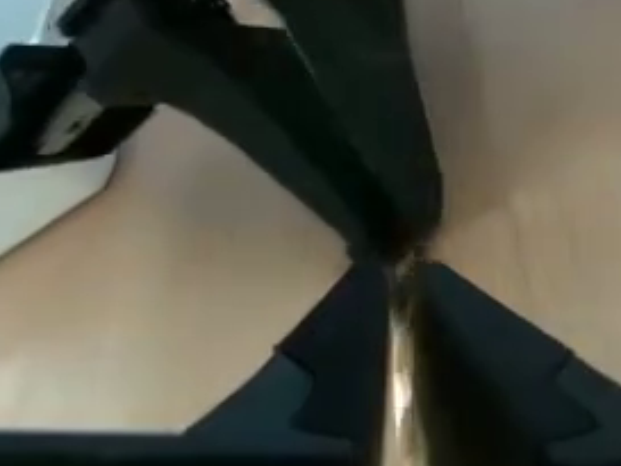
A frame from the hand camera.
<question>between the surface at (544, 367) and the surface at (588, 119) which is further from camera
(A) the surface at (588, 119)
(B) the surface at (544, 367)</question>
<answer>A</answer>
<question>What's the z-distance of the surface at (290, 139) from the camera?
(A) 0.152 m
(B) 0.072 m
(C) 0.105 m
(D) 0.222 m</question>
<answer>A</answer>
<question>For the surface at (178, 62) and the surface at (601, 408), whose distance to the camera is larger?
(A) the surface at (178, 62)
(B) the surface at (601, 408)</question>
<answer>A</answer>
<question>what is distance of the surface at (103, 57) to the camera
(A) 0.312 m
(B) 0.167 m</question>
<answer>B</answer>
